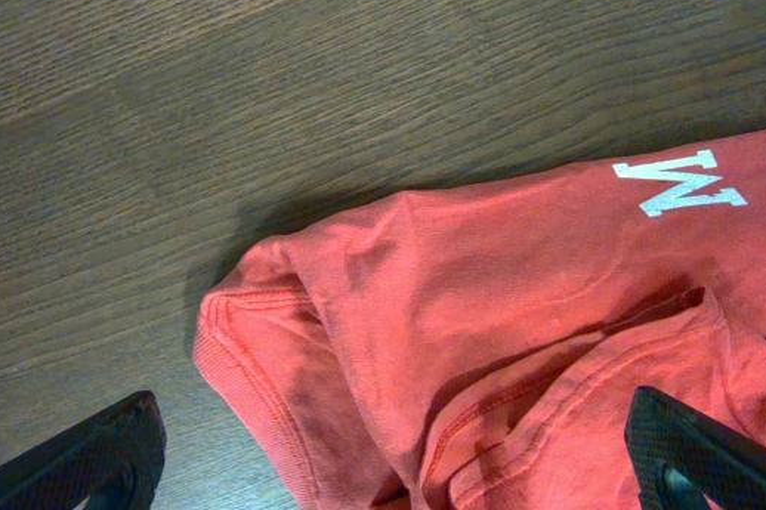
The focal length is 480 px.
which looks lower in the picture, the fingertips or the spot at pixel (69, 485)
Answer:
the spot at pixel (69, 485)
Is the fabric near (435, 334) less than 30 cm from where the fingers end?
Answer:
yes
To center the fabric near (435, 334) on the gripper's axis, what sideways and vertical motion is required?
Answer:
1.6 cm to the right, 5.3 cm down
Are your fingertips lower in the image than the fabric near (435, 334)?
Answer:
yes
